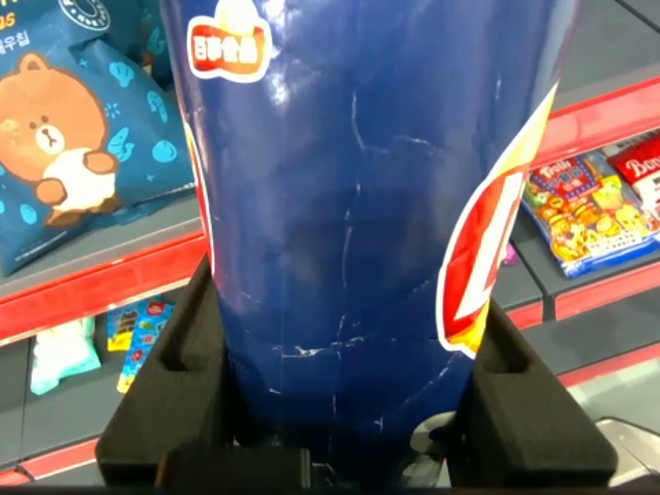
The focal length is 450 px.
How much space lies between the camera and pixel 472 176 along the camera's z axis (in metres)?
0.048

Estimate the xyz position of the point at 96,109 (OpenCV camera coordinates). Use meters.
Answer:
(-0.150, -0.090, 0.279)

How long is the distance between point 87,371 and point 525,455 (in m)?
0.799

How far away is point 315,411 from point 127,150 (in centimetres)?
27.9

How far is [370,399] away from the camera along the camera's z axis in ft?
0.207

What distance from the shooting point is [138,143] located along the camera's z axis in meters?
0.294

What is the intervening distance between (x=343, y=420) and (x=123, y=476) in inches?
1.19

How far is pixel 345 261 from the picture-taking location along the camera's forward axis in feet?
0.169

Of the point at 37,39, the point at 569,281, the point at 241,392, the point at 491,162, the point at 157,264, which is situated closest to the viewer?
the point at 491,162

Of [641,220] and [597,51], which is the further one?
[641,220]

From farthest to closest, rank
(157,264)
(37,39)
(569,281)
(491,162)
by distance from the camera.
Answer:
(569,281), (157,264), (37,39), (491,162)

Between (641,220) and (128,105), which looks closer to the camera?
(128,105)

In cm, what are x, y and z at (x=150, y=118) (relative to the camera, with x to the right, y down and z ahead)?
(-12.1, -8.7, 29.5)

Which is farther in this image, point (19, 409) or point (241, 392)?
point (19, 409)

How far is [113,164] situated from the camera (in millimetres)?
293

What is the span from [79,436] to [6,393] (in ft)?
0.577

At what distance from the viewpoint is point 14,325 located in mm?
345

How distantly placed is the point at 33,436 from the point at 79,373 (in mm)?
116

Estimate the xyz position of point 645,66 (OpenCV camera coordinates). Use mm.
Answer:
(221, -127, 331)

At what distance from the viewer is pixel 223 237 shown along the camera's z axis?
5.5 cm

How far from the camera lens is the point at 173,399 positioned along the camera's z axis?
60 mm

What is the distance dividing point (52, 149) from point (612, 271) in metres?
0.726

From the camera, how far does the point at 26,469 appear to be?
678 millimetres
